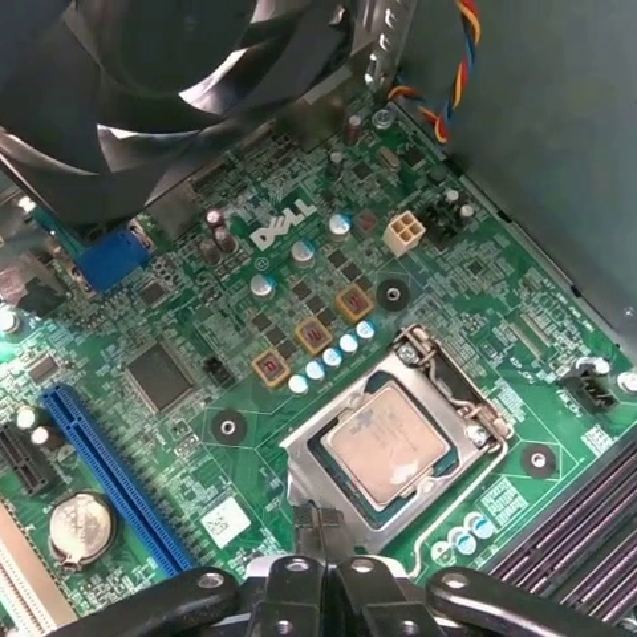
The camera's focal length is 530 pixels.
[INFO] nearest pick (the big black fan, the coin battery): big black fan
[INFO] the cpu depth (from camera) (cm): 17
